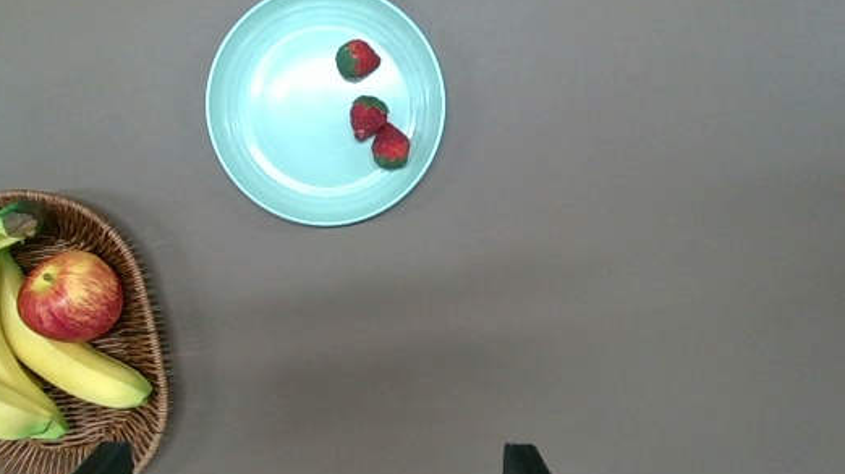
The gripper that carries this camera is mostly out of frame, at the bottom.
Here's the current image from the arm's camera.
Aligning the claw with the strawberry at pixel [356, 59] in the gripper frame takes 0.8 cm to the right and 16.3 cm up.
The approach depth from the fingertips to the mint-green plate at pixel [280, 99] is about 38.1 cm.
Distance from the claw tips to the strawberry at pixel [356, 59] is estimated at 39.6 cm.
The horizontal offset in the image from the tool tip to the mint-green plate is 5.7 cm to the left.
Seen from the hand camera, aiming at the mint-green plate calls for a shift up.
